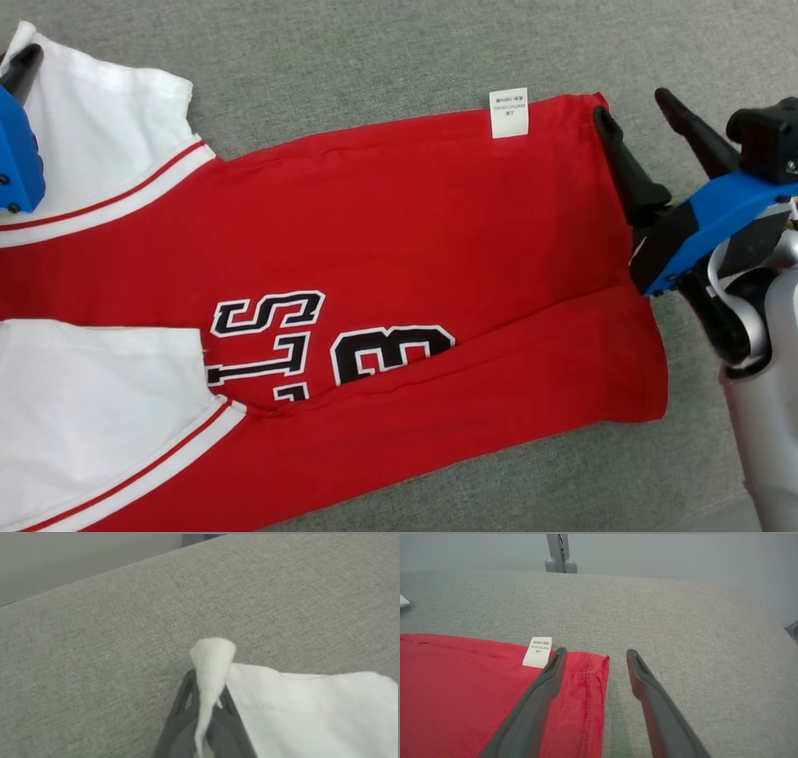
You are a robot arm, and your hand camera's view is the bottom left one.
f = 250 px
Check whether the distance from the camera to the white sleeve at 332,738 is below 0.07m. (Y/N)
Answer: N.
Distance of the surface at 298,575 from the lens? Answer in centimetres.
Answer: About 16.3cm.
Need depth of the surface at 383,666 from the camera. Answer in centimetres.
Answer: About 12.8cm.
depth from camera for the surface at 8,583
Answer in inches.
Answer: About 16.6in.
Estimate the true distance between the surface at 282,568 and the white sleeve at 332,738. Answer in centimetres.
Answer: About 11.2cm.
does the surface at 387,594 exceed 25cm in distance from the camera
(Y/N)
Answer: N.
